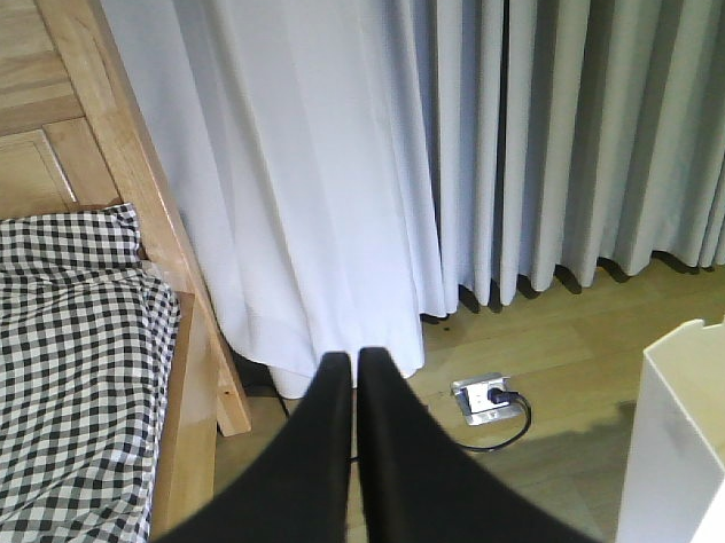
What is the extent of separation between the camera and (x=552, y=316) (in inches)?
57.15

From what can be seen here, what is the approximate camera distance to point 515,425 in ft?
3.99

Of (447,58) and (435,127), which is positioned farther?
(435,127)

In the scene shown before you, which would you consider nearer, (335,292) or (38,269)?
(38,269)

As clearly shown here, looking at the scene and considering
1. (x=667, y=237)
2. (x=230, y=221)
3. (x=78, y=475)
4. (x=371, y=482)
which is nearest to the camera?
(x=371, y=482)

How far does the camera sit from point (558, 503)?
1077 mm

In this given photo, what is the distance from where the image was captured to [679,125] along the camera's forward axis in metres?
1.25

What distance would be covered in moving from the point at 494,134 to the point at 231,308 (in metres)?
0.64

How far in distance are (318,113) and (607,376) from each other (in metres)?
0.86

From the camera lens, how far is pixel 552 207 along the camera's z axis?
1.33m

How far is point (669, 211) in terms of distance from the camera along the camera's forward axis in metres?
1.45

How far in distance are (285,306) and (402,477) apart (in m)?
1.05

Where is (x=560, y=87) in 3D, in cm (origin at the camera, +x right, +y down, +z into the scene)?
(40.1, -37.4, 115.3)

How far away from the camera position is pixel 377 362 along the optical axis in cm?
11.2

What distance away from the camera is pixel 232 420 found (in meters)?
1.24

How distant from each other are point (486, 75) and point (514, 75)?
0.05 m

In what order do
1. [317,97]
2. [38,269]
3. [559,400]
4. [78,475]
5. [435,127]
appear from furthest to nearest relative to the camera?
[559,400] > [435,127] > [317,97] > [38,269] > [78,475]

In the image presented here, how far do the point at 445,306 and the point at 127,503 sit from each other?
962mm

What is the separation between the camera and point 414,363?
129.6cm

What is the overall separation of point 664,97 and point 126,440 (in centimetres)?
120.2

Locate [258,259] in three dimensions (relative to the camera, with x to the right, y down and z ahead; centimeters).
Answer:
(-19.7, -2.3, 107.7)

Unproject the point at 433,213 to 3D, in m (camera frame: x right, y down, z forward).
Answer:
(0.156, -0.128, 1.254)

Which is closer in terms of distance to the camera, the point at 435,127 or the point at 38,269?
the point at 38,269
